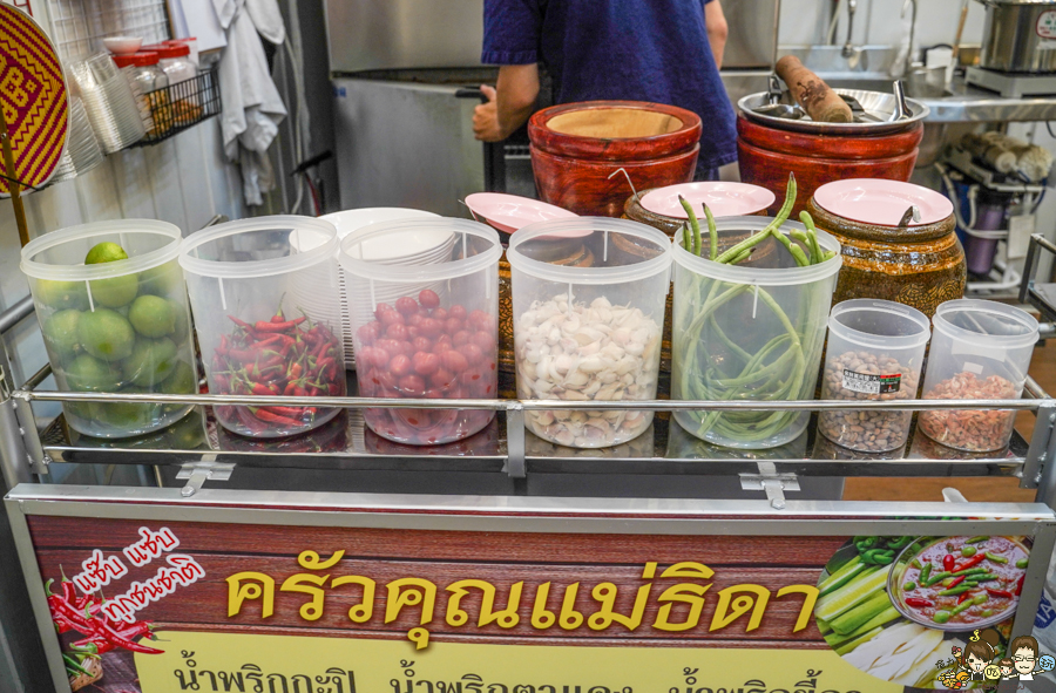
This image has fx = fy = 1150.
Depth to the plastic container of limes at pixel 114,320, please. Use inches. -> 40.9
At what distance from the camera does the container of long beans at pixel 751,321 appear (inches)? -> 39.7
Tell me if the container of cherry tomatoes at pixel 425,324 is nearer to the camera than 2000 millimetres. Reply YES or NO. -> YES
